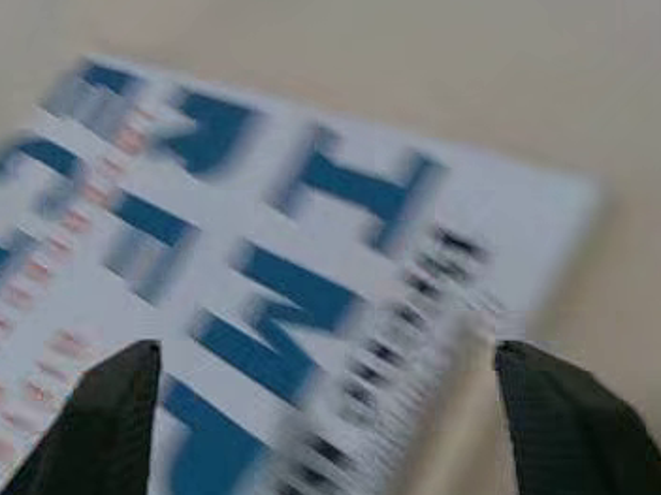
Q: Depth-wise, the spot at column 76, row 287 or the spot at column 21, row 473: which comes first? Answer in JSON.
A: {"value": "spot at column 21, row 473"}
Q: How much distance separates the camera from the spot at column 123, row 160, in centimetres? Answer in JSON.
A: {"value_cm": 23.7}
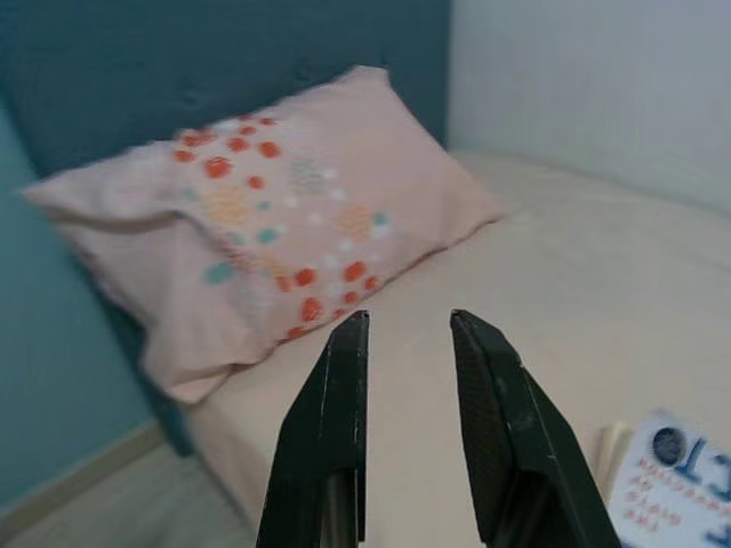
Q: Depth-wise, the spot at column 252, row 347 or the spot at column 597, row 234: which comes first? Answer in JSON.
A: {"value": "spot at column 252, row 347"}
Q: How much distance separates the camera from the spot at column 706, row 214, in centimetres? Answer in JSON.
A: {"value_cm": 84.9}
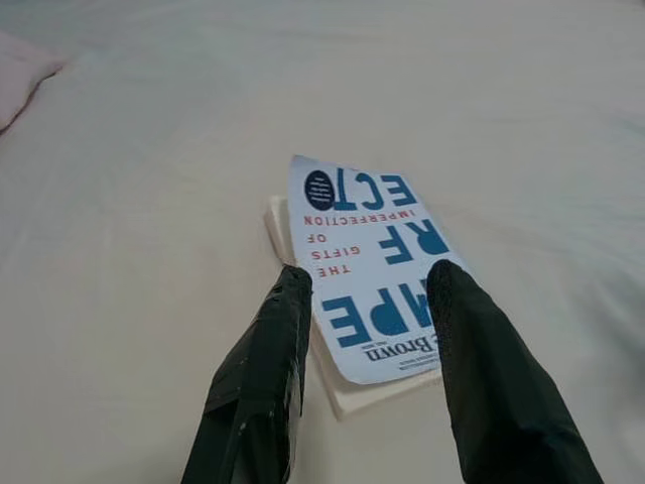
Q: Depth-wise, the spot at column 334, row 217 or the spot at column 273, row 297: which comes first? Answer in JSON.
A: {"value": "spot at column 273, row 297"}
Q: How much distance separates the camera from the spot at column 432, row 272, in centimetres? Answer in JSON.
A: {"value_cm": 10.6}
